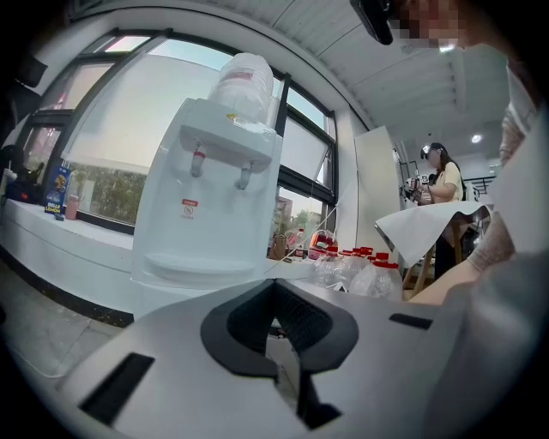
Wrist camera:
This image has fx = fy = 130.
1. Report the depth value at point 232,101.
about 31.8 cm
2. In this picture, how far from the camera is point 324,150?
about 156.3 cm
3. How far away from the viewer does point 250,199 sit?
about 32.9 cm
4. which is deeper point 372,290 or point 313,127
point 313,127
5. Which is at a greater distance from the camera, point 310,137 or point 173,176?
point 310,137
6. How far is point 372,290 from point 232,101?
about 85.7 cm
